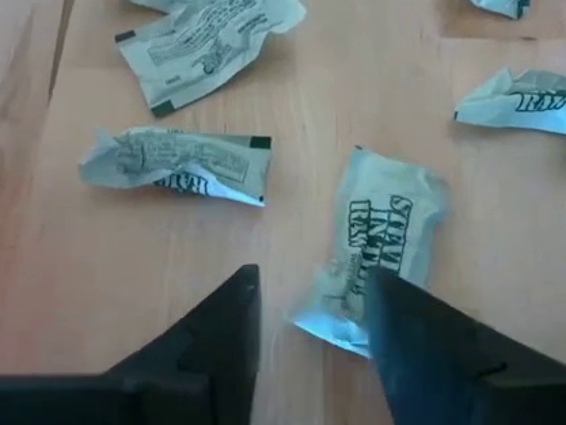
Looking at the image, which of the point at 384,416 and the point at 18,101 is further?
the point at 18,101

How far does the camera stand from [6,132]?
0.14m

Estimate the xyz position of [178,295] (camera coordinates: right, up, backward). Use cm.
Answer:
(-2.9, -2.3, -11.9)

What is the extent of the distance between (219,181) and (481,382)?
0.08 m

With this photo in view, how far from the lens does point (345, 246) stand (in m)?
0.12

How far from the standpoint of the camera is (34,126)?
0.14 m

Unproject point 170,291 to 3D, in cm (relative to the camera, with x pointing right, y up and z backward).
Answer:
(-3.1, -2.2, -12.0)

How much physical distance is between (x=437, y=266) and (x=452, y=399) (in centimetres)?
6.2

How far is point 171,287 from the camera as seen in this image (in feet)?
0.39

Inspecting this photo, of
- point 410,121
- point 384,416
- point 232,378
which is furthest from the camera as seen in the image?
point 410,121

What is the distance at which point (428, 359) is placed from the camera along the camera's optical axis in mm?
72

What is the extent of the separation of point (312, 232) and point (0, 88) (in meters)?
0.11

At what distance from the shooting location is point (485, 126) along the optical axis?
5.45 inches

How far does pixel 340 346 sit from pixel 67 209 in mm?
87

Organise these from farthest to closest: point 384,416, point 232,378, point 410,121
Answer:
1. point 410,121
2. point 384,416
3. point 232,378

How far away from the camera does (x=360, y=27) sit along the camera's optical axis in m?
0.15

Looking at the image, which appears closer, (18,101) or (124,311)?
(124,311)

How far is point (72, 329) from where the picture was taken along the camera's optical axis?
116 millimetres

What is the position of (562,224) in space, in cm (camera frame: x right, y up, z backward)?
(8.0, -0.4, -12.7)

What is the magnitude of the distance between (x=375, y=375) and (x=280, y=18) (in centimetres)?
10.8

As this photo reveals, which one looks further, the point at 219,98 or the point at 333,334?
the point at 219,98

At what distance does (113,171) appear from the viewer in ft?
0.40

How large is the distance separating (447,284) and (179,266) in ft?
0.24
